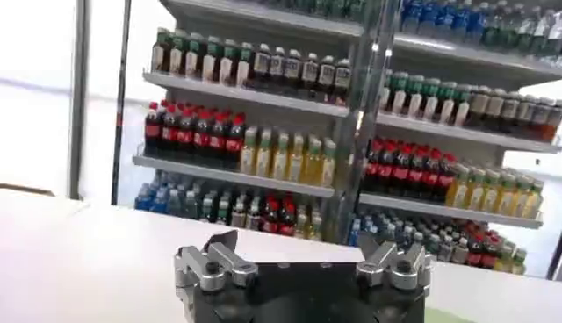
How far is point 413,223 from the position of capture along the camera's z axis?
4.967 feet

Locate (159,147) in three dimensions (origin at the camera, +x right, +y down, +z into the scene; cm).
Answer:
(-53.8, -7.6, 127.2)

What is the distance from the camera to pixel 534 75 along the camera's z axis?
1.382 metres

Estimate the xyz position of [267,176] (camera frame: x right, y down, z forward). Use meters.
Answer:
(-0.064, 0.052, 1.293)

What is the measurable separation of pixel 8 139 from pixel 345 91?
2.104m

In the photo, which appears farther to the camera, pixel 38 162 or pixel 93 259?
pixel 38 162

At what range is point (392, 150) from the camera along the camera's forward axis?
131.6 centimetres

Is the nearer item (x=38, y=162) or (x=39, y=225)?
(x=39, y=225)

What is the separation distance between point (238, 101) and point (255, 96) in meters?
0.317

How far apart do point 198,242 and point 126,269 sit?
0.125m

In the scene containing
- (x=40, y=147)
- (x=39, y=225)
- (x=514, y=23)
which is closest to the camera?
(x=39, y=225)

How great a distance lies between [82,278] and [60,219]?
18.6 cm

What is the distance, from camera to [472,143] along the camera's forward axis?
161.4cm

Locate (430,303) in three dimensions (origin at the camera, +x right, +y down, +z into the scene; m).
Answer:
(0.227, 0.211, 0.438)

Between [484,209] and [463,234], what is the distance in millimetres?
161

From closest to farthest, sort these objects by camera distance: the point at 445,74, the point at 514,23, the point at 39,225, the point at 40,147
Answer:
the point at 39,225 < the point at 514,23 < the point at 445,74 < the point at 40,147

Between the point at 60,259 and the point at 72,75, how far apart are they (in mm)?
1833

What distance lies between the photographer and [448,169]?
1317 millimetres

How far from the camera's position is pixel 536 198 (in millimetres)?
1324

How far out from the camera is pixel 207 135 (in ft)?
4.140

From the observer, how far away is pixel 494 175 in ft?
4.309

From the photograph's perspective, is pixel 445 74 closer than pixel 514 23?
No

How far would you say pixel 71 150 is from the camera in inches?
70.32
